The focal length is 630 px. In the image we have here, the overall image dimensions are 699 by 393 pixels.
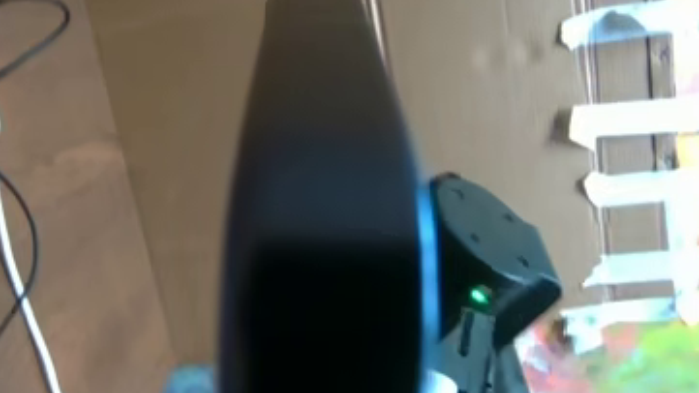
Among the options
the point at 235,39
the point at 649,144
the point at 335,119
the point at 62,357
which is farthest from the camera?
the point at 649,144

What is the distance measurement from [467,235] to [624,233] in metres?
0.90

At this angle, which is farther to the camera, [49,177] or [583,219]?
[583,219]

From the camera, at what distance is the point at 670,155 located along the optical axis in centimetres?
104.4

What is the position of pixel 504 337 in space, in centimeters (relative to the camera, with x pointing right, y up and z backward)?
(7.1, -6.6, -30.1)

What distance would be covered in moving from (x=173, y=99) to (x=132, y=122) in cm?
7.9

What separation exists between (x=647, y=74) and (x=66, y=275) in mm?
891

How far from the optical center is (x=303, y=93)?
65 mm

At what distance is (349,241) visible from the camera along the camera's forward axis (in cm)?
4.9

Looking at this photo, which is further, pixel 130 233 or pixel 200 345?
pixel 200 345

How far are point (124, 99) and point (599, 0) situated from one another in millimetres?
747

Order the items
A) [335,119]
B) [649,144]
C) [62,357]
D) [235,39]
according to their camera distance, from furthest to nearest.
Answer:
[649,144] → [235,39] → [62,357] → [335,119]

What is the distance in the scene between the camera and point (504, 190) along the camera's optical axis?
1049mm

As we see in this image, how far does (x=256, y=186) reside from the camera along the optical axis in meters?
0.05

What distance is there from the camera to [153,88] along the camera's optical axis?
0.99 m

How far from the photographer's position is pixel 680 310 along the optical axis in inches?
43.55

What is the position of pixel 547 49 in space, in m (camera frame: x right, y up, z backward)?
(0.298, 0.225, -1.000)

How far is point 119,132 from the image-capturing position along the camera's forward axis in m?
0.99

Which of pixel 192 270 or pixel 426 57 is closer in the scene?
pixel 426 57

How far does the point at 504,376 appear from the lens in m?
0.32

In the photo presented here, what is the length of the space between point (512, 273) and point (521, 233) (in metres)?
0.04

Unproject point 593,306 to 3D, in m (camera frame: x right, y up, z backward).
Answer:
(0.403, -0.184, -1.101)

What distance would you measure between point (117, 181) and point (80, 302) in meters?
0.25
